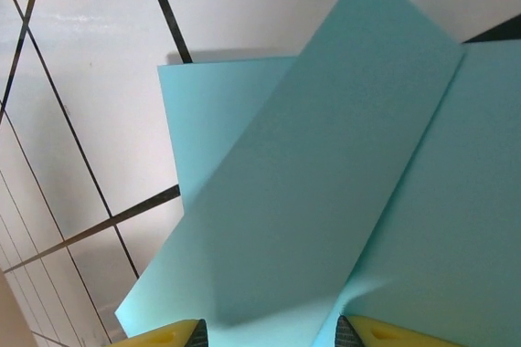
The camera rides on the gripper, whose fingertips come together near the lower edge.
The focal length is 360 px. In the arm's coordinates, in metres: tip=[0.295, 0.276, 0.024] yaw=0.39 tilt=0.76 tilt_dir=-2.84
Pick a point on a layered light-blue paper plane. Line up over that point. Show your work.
Layered light-blue paper plane: pixel (294, 148)
Where the gripper would land: (286, 325)
Offset right in the picture ≈ -0.001 m
Offset up in the picture ≈ 0.047 m
Picture right, in the arm's axes = (cos(yaw), sin(yaw)) = (cos(0.39), sin(0.39)) = (0.925, 0.380)
Picture up, in the arm's axes = (-sin(yaw), cos(yaw)) = (-0.380, 0.925)
Move = offset right * picture right + offset up * picture up = -0.001 * (0.925, 0.380) + 0.047 * (-0.380, 0.925) = (-0.019, 0.043) m
Target = tip + move = (0.295, 0.276) + (-0.019, 0.043) = (0.276, 0.319) m
Distance to move = sqrt((-0.019)^2 + 0.043^2) = 0.047 m
Already lined up (within 0.02 m)? 0.047 >= 0.02, so no
